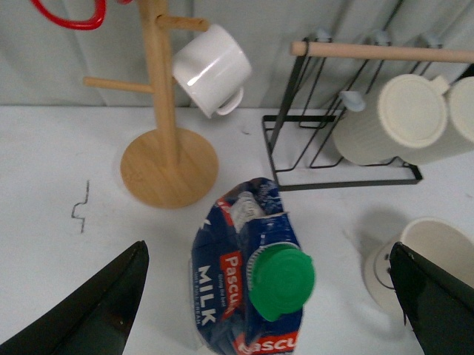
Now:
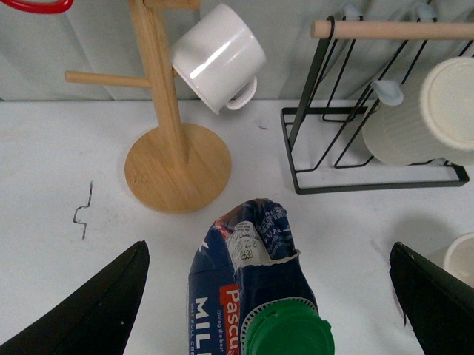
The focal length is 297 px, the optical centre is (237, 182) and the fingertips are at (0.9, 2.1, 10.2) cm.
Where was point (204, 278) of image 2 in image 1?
[206, 250]
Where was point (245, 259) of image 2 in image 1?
[249, 216]
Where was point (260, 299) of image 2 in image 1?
[261, 243]
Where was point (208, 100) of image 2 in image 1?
[202, 105]
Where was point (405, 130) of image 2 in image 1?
[367, 133]
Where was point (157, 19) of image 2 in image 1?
[165, 36]
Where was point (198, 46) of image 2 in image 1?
[195, 59]
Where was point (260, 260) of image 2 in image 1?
[260, 216]
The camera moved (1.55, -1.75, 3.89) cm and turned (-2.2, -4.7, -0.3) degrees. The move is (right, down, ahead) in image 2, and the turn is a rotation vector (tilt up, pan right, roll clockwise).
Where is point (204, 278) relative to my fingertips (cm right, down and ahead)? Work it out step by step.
Same point in image 1: (206, 250)
Lens distortion: small
Without the rotation = (206, 250) rotated by (2.2, 4.7, 0.3) degrees = (230, 238)
Disparity in y = 238 - 278 = -40 px
Pixels from centre = 238 - 182 = 56 px
Depth = (focal length * move down - pixels from centre * move ahead) / disparity = (297 * (-1.75) - 56 * 3.89) / (-40) = (-519.75 - 217.84) / (-40) = -737.59 / (-40) = 18.4 cm
Right of the camera = (x - centre x) * depth / focal length = (204 - 237) * 18.4 / 297 = -2.0 cm
Down from the camera = (y - centre y) * depth / focal length = (278 - 182) * 18.4 / 297 = 5.9 cm
From the fingertips = (right, down, depth) - fingertips = (-2.0, 5.9, 18.4) - (0.9, 2.1, 10.2) = (-2.9, 3.8, 8.2) cm
If I closed now, would that point be between the fingertips? no
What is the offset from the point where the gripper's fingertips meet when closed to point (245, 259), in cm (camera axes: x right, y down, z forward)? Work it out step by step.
Same point in image 1: (249, 216)
Lens distortion: small
Without the rotation = (249, 216) rotated by (2.2, 4.7, 0.3) degrees = (273, 205)
Disparity in y = 205 - 259 = -54 px
Pixels from centre = 205 - 182 = 23 px
Depth = (focal length * move down - pixels from centre * move ahead) / disparity = (297 * (-1.75) - 23 * 3.89) / (-54) = (-519.75 - 89.47) / (-54) = -609.22 / (-54) = 11.3 cm
Right of the camera = (x - centre x) * depth / focal length = (245 - 237) * 11.3 / 297 = 0.3 cm
Down from the camera = (y - centre y) * depth / focal length = (259 - 182) * 11.3 / 297 = 2.9 cm
From the fingertips = (right, down, depth) - fingertips = (0.3, 2.9, 11.3) - (0.9, 2.1, 10.2) = (-0.6, 0.8, 1.1) cm
If I closed now, would that point be between the fingertips? maybe
